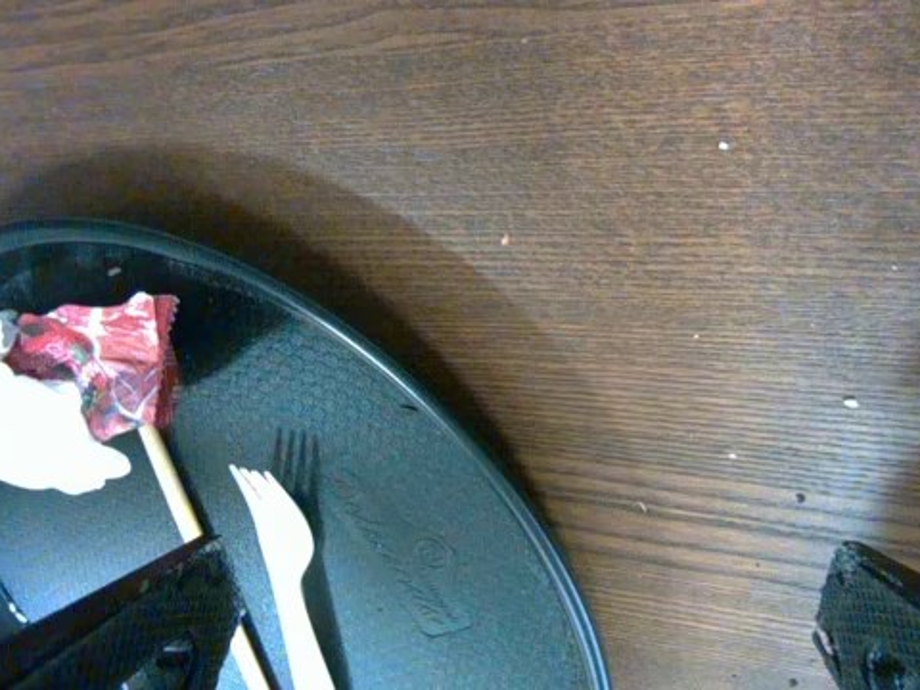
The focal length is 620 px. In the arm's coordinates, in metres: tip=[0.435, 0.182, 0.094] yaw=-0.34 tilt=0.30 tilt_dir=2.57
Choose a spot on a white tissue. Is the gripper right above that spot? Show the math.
White tissue: pixel (8, 422)
Spot straight below the gripper: (629, 345)
Offset right in the picture ≈ -0.234 m
Offset up in the picture ≈ -0.049 m
Picture right, in the arm's axes = (cos(yaw), sin(yaw)) = (cos(-0.34), sin(-0.34)) = (0.943, -0.333)
Picture up, in the arm's axes = (-sin(yaw), cos(yaw)) = (0.333, 0.943)
Move = offset right × picture right + offset up × picture up = -0.234 × (0.943, -0.333) + (-0.049) × (0.333, 0.943) = (-0.237, 0.032) m
Goal = tip + move = (0.435, 0.182) + (-0.237, 0.032) = (0.198, 0.214) m
Distance to move = √((-0.237)² + 0.032²) = 0.239 m
Lined up (within 0.02 m)? 0.239 ≥ 0.02, so no
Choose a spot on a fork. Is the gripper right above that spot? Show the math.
Fork: pixel (286, 537)
Spot straight below the gripper: (629, 345)
Offset right in the picture ≈ -0.133 m
Offset up in the picture ≈ -0.098 m
Picture right, in the arm's axes = (cos(yaw), sin(yaw)) = (cos(-0.34), sin(-0.34)) = (0.943, -0.333)
Picture up, in the arm's axes = (-sin(yaw), cos(yaw)) = (0.333, 0.943)
Move = offset right × picture right + offset up × picture up = -0.133 × (0.943, -0.333) + (-0.098) × (0.333, 0.943) = (-0.158, -0.048) m
Goal = tip + move = (0.435, 0.182) + (-0.158, -0.048) = (0.277, 0.134) m
Distance to move = √((-0.158)² + (-0.048)²) = 0.165 m
Lined up (within 0.02 m)? 0.165 ≥ 0.02, so no
